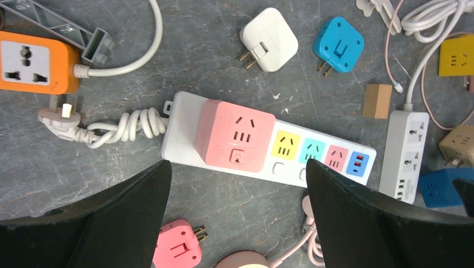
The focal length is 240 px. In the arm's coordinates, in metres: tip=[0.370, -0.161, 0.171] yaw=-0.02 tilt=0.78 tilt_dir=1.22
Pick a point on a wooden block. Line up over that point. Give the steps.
Wooden block: at (378, 100)
Where the gripper would land: (213, 144)
Gap right in the picture ≈ 0.257 m
Gap up in the picture ≈ 0.037 m
Picture right, in the arm's axes = (cos(yaw), sin(yaw)) = (cos(-0.02), sin(-0.02)) = (1.000, -0.020)
Picture up, in the arm's axes = (-sin(yaw), cos(yaw)) = (0.020, 1.000)
Move = gap right × picture right + gap up × picture up = 0.257 × (1.000, -0.020) + 0.037 × (0.020, 1.000) = (0.258, 0.032) m
New position = tip + move = (0.370, -0.161) + (0.258, 0.032) = (0.628, -0.129) m
Distance to move = √(0.258² + 0.032²) = 0.260 m
Already lined up (within 0.02 m)? 0.260 ≥ 0.02, so no
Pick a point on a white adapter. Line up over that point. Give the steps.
White adapter: at (268, 39)
Where the gripper would land: (213, 144)
Gap right in the picture ≈ 0.083 m
Gap up in the picture ≈ 0.110 m
Picture right, in the arm's axes = (cos(yaw), sin(yaw)) = (cos(-0.02), sin(-0.02)) = (1.000, -0.020)
Picture up, in the arm's axes = (-sin(yaw), cos(yaw)) = (0.020, 1.000)
Move = gap right × picture right + gap up × picture up = 0.083 × (1.000, -0.020) + 0.110 × (0.020, 1.000) = (0.085, 0.108) m
New position = tip + move = (0.370, -0.161) + (0.085, 0.108) = (0.455, -0.053) m
Distance to move = √(0.085² + 0.108²) = 0.137 m
Already lined up (within 0.02 m)? 0.137 ≥ 0.02, so no
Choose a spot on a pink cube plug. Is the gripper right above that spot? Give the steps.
Pink cube plug: at (238, 134)
Where the gripper would land: (213, 144)
Gap right in the picture ≈ 0.023 m
Gap up in the picture ≈ 0.007 m
Picture right, in the arm's axes = (cos(yaw), sin(yaw)) = (cos(-0.02), sin(-0.02)) = (1.000, -0.020)
Picture up, in the arm's axes = (-sin(yaw), cos(yaw)) = (0.020, 1.000)
Move = gap right × picture right + gap up × picture up = 0.023 × (1.000, -0.020) + 0.007 × (0.020, 1.000) = (0.023, 0.007) m
New position = tip + move = (0.370, -0.161) + (0.023, 0.007) = (0.393, -0.154) m
Distance to move = √(0.023² + 0.007²) = 0.024 m
Lined up (within 0.02 m)? 0.024 ≥ 0.02, so no
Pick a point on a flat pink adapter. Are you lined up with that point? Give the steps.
Flat pink adapter: at (175, 245)
Where the gripper would land: (213, 144)
Gap right in the picture ≈ -0.034 m
Gap up in the picture ≈ -0.143 m
Picture right, in the arm's axes = (cos(yaw), sin(yaw)) = (cos(-0.02), sin(-0.02)) = (1.000, -0.020)
Picture up, in the arm's axes = (-sin(yaw), cos(yaw)) = (0.020, 1.000)
Move = gap right × picture right + gap up × picture up = -0.034 × (1.000, -0.020) + (-0.143) × (0.020, 1.000) = (-0.037, -0.142) m
New position = tip + move = (0.370, -0.161) + (-0.037, -0.142) = (0.333, -0.303) m
Distance to move = √((-0.037)² + (-0.142)²) = 0.147 m
Lined up (within 0.02 m)? 0.147 ≥ 0.02, so no
